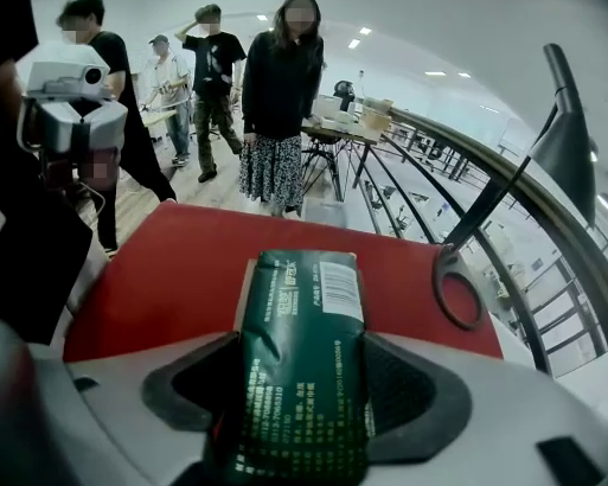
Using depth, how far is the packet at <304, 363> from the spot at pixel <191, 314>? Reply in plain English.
As the crow flies, the packet at <304, 363> to the spot at pixel <191, 314> is 227 mm.
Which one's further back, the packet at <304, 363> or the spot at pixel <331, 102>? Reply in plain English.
Between the packet at <304, 363> and the spot at pixel <331, 102>, the greater distance from the camera belongs to the spot at pixel <331, 102>.
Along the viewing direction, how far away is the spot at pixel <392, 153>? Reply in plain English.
The distance from the camera to the spot at pixel <392, 153> is 3335 mm.
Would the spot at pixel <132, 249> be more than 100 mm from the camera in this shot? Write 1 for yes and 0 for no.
1
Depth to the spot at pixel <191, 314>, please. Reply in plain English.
The spot at pixel <191, 314> sits 221 mm from the camera.
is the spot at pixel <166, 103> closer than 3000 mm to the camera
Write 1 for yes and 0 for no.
1
